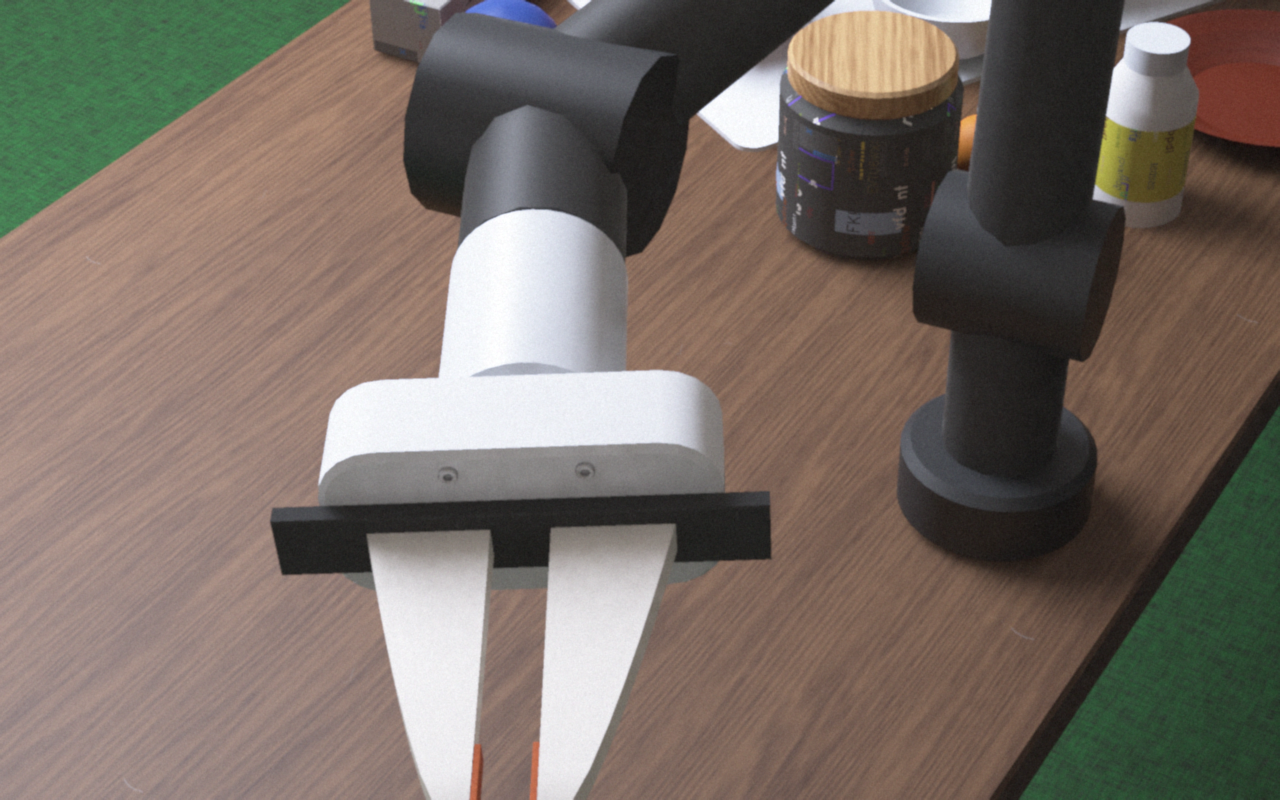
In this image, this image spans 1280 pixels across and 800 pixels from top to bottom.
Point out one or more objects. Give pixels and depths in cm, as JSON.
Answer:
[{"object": "jar", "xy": [866, 132], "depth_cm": 109.5}]

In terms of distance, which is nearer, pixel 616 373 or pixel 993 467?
pixel 616 373

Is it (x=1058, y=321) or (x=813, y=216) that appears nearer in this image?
(x=1058, y=321)

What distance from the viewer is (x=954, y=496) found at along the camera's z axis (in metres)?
0.957

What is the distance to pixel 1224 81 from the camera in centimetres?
126.8

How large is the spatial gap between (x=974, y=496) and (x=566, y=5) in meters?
0.509

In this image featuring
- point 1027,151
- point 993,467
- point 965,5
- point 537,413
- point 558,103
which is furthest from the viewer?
point 965,5

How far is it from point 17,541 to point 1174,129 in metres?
0.575

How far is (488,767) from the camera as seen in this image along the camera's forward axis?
0.886 meters

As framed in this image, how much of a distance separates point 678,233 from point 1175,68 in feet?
0.833

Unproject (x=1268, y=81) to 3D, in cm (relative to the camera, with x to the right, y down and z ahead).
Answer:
(34.2, -17.3, 126.7)

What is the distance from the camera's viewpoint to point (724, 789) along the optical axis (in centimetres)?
87.6

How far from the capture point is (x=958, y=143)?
44.66 inches

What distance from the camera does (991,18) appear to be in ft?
2.854

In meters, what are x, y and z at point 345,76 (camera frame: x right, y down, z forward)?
(-0.163, -0.179, 1.288)

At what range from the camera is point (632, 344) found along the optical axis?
1094 millimetres

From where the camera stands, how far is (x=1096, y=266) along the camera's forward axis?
0.887 meters

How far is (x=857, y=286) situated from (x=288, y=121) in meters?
0.332
